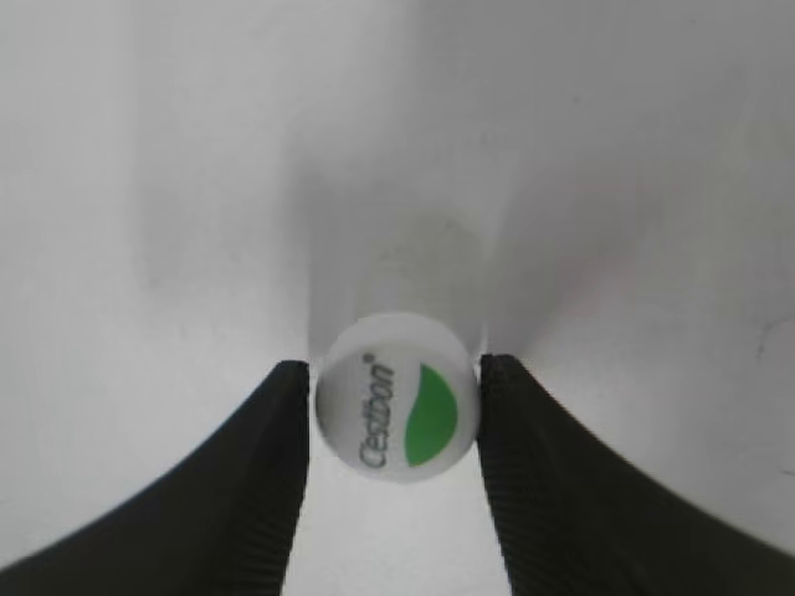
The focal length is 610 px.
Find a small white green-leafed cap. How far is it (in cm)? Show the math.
Location: (395, 414)
Opposite edges: (396, 312), (396, 481)
Apparent size = 481 - 312 = 169 px
Actual size ≈ 3.1 cm
Distance = focal length · actual size / apparent size = 610 · 3.1 / 169 = 11.2 cm
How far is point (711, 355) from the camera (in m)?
0.118
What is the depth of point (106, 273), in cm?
12.7
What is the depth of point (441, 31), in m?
0.104
